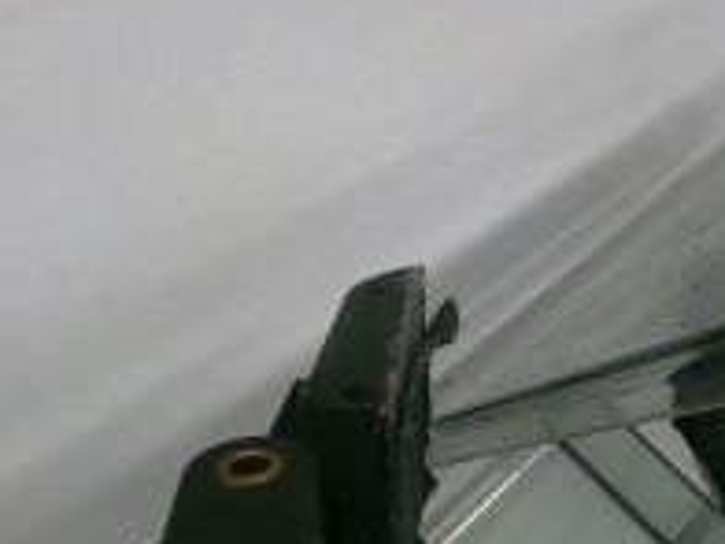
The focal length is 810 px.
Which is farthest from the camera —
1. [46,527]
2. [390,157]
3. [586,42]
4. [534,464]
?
[586,42]

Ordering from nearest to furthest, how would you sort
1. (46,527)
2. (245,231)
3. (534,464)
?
(46,527)
(534,464)
(245,231)

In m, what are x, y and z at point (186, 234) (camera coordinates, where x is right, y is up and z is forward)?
(-0.044, 0.009, 0.215)

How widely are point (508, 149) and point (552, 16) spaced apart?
77 mm

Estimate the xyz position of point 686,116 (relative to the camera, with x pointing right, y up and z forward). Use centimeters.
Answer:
(11.7, 5.7, 27.8)

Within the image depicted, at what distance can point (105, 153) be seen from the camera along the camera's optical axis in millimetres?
226

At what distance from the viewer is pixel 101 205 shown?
8.51 inches

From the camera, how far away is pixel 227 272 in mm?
211

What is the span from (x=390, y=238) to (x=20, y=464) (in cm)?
10.3

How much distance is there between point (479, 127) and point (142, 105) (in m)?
0.10

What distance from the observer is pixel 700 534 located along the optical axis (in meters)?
0.18

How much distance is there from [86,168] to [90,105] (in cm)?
2.3

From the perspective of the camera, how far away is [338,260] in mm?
217

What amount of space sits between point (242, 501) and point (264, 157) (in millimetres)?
175

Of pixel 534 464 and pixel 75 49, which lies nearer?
pixel 534 464

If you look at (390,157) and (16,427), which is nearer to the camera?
(16,427)

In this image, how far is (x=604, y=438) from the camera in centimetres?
19.7

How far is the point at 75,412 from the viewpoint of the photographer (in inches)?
7.25

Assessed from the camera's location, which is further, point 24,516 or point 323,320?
point 323,320

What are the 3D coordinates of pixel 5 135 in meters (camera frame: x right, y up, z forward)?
(-0.090, 0.035, 0.224)

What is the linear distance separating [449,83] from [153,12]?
3.69 inches

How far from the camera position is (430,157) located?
0.24 meters

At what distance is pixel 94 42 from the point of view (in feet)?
0.81
